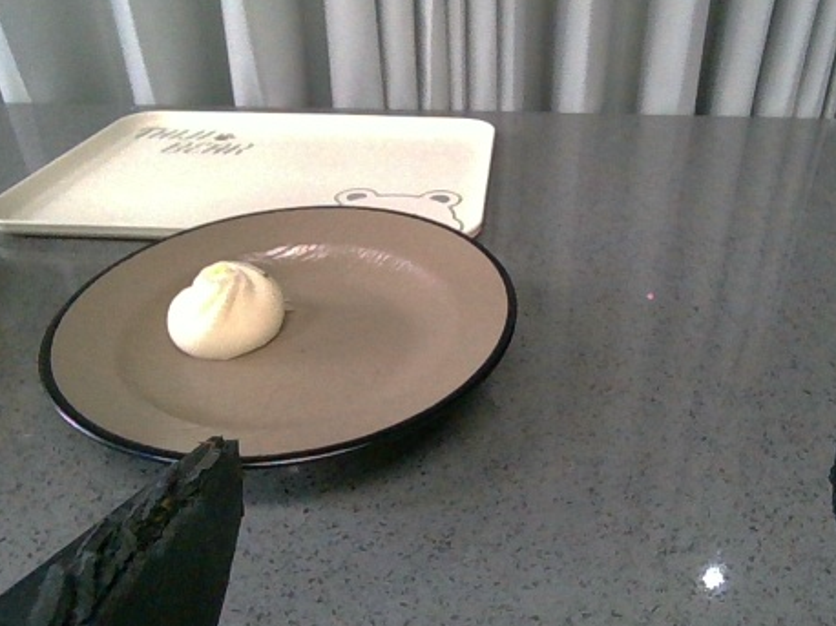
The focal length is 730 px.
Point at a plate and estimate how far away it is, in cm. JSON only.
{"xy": [373, 345], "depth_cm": 37.4}
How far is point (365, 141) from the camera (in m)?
0.697
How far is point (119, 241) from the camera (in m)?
0.523
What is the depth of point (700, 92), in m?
0.803
